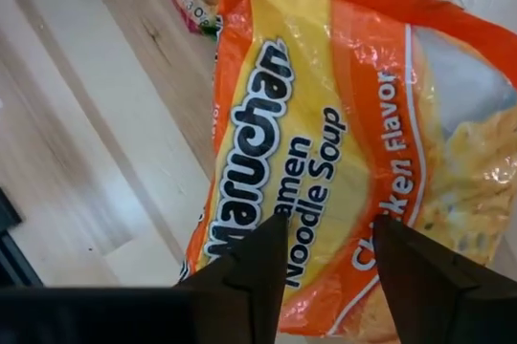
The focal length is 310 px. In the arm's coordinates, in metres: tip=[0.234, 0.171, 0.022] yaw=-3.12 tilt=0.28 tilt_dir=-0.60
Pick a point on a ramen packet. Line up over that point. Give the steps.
Ramen packet: at (331, 152)
Going straight down, the gripper lands at: (334, 226)
Gap right in the picture: about 0.001 m
Gap up in the picture: about 0.027 m
Picture right, in the arm's axes = (cos(yaw), sin(yaw)) = (cos(-3.12), sin(-3.12)) = (-1.000, -0.022)
Picture up, in the arm's axes = (-sin(yaw), cos(yaw)) = (0.022, -1.000)
Move = gap right * picture right + gap up * picture up = 0.001 * (-1.000, -0.022) + 0.027 * (0.022, -1.000) = (0.000, -0.027) m
New position = tip + move = (0.234, 0.171) + (0.000, -0.027) = (0.234, 0.144) m
Distance to move = sqrt(0.000^2 + (-0.027)^2) = 0.027 m
Lined up before moving (within 0.02 m)? 0.027 >= 0.02, so no
